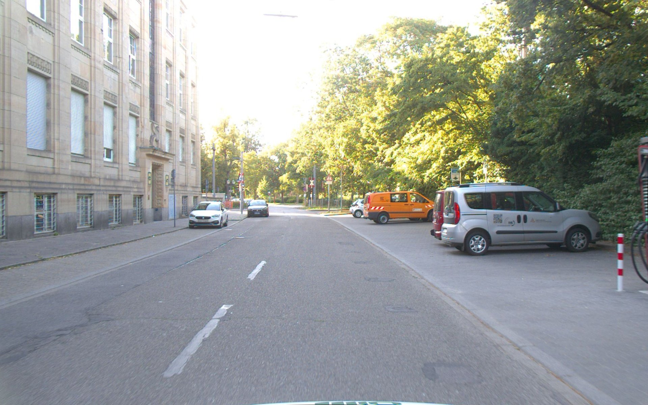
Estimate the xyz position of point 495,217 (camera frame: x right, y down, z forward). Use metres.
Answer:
(4.52, 0.46, 14.80)

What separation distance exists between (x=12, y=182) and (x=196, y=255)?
23.8 feet

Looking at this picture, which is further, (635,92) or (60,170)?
(60,170)

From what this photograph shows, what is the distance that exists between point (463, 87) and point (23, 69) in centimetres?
1774

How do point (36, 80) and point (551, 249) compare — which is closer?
point (551, 249)

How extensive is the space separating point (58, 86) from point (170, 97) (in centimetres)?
1634

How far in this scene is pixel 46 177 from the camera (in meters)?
19.9

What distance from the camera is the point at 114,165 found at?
2690cm

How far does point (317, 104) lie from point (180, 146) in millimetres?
19884

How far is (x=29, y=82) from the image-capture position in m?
19.5

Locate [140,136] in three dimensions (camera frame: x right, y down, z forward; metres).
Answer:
(-10.60, -3.37, 30.62)

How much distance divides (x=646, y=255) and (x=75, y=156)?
21085 mm

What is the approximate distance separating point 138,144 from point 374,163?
18.6 metres

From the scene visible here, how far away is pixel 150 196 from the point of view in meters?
31.3

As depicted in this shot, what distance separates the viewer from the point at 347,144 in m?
50.6

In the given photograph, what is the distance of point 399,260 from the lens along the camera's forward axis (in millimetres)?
14303

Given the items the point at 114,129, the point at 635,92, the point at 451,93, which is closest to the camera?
the point at 635,92

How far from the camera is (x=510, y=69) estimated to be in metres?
17.5

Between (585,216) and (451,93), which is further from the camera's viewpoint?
(451,93)

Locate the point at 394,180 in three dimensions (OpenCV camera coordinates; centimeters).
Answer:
(517, -142, 4300)

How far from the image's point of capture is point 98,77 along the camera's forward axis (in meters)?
24.6

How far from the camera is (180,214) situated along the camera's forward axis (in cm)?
3797

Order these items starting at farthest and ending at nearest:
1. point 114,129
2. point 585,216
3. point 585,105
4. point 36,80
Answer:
point 114,129 → point 36,80 → point 585,105 → point 585,216
